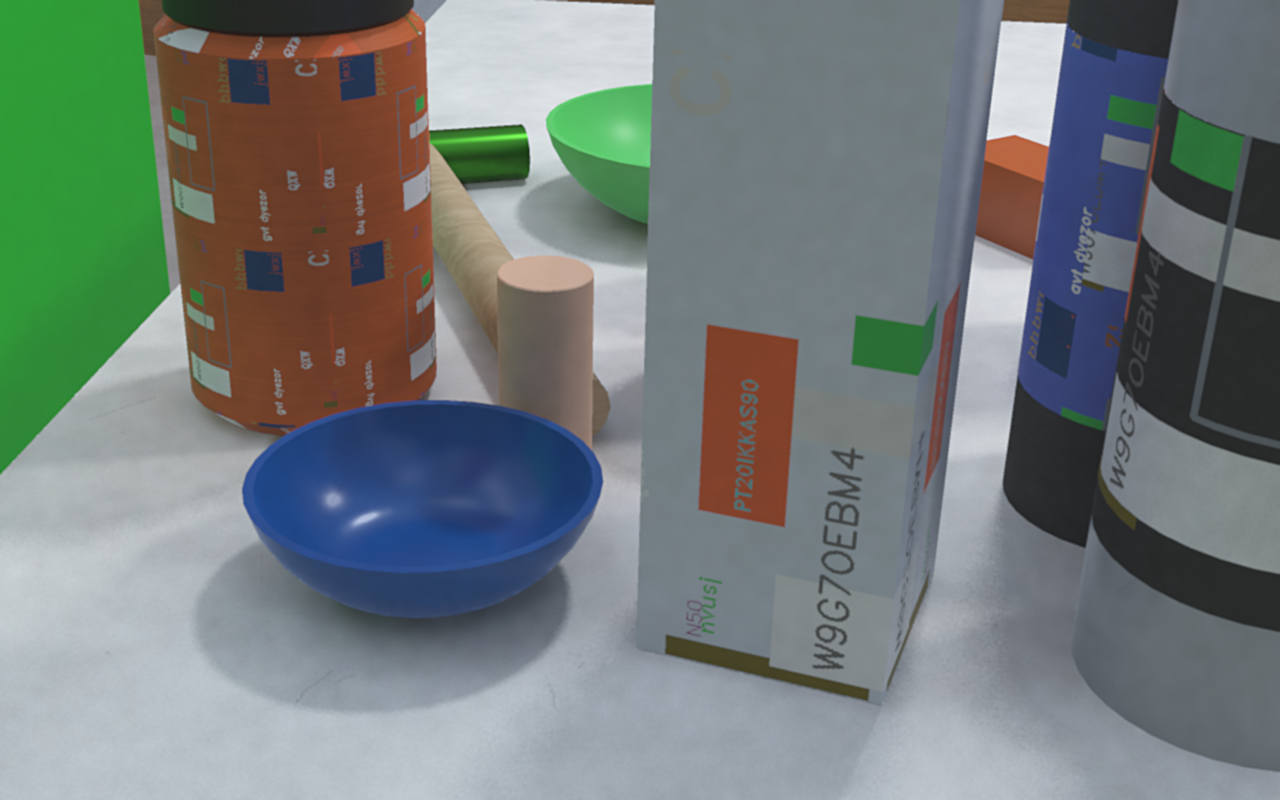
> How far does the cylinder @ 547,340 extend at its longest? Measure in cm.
Roughly 5.1 centimetres.
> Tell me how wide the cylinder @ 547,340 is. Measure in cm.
It measures about 2.9 centimetres.
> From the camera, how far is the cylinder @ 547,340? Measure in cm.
It's roughly 48.8 centimetres from the lens.
